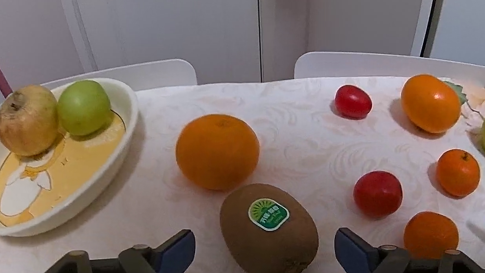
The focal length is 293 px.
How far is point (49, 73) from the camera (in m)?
0.855
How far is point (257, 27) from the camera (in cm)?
106.1
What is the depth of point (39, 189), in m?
0.200
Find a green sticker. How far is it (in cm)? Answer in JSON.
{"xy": [269, 214], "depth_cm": 15.0}
